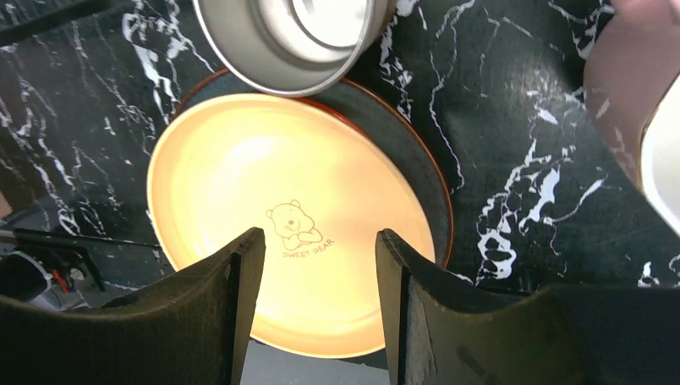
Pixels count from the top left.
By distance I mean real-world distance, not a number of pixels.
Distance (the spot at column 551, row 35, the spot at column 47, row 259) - 57.5 centimeters
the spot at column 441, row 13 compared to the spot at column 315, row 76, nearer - the spot at column 315, row 76
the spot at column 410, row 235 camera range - 21.2 centimeters
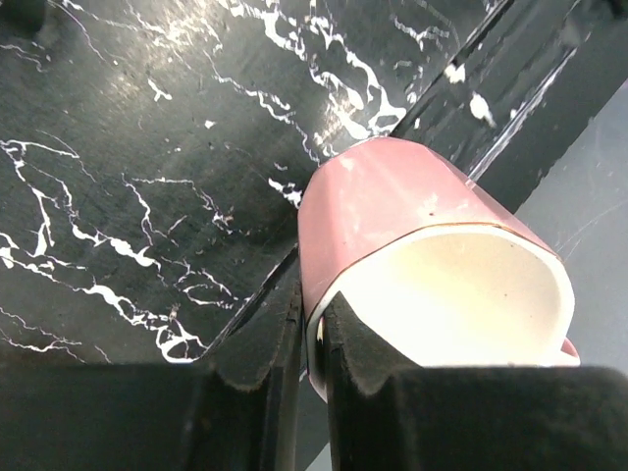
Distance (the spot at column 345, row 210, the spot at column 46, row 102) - 20.9 centimeters
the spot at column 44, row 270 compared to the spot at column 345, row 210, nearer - the spot at column 345, row 210
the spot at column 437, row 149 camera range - 31.6 centimeters
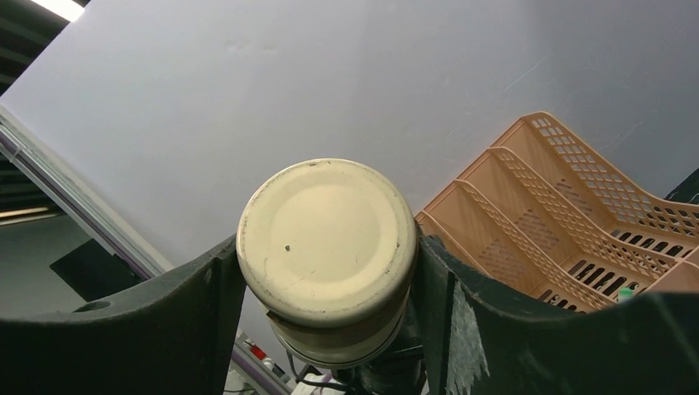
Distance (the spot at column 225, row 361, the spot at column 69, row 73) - 74.1 centimeters
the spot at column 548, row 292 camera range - 64.6 centimeters
